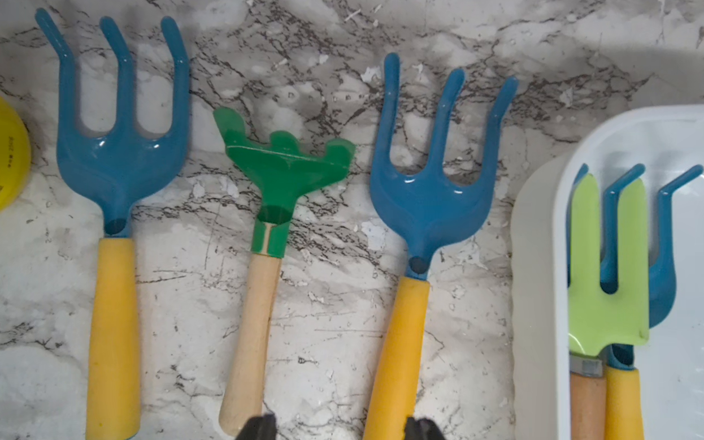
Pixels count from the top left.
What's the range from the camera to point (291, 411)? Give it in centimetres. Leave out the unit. 22.4
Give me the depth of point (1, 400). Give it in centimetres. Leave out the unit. 20.8
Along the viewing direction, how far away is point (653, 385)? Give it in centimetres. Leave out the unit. 24.3
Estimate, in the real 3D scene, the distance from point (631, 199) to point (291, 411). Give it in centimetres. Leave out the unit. 22.9
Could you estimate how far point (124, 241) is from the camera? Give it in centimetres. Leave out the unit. 20.2
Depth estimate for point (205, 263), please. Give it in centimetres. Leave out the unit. 22.0
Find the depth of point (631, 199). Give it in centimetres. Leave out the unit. 22.6
